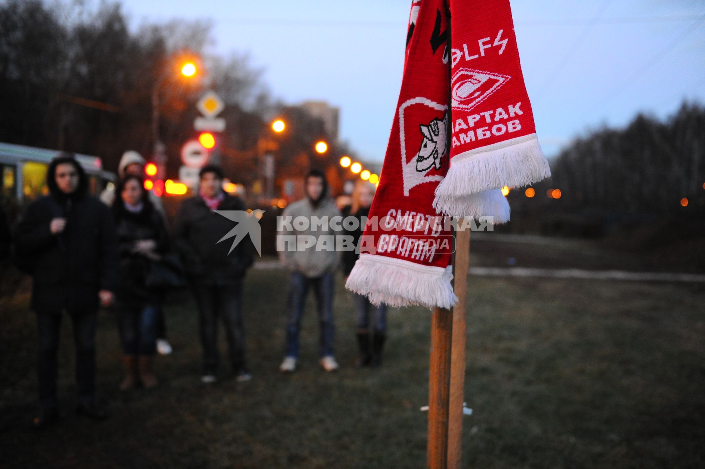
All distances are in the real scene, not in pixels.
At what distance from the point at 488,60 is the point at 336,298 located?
7769 mm

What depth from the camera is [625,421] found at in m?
3.97

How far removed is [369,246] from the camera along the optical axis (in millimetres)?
1904

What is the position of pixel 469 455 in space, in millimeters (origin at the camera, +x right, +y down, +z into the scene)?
(827, 1559, 3383)

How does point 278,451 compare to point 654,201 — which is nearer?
point 278,451

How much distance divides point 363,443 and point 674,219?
84.3ft

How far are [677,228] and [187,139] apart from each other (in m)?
28.6

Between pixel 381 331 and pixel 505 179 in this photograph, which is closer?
pixel 505 179

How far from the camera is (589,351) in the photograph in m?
5.98

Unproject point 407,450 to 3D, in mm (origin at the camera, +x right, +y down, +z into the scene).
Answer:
(398, 1555, 3455)

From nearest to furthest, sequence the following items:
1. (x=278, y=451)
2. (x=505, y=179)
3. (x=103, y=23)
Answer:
(x=505, y=179), (x=278, y=451), (x=103, y=23)

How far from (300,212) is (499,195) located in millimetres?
3369

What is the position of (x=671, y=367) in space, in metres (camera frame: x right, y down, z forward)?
(3.55, 1.48, 5.34)

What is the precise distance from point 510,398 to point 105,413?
3514 millimetres

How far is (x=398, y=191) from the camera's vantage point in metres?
1.88

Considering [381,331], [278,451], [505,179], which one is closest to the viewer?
[505,179]

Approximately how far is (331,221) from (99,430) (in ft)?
9.21

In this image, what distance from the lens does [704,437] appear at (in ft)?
12.1

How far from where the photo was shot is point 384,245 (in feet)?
6.14

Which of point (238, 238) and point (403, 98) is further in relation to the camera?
point (238, 238)

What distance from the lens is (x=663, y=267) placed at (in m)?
16.1

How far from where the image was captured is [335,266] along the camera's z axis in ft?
17.3

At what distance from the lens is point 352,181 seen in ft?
61.5
